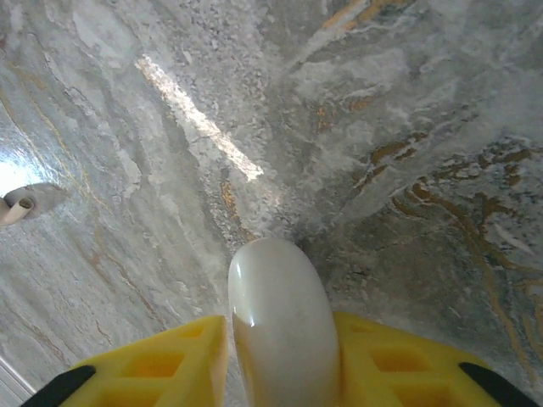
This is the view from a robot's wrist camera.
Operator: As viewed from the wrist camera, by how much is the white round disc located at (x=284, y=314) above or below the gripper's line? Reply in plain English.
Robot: In the wrist view, the vertical jog that puts the tool tip in line with the white round disc located at (x=284, y=314) is 0.9 inches up.
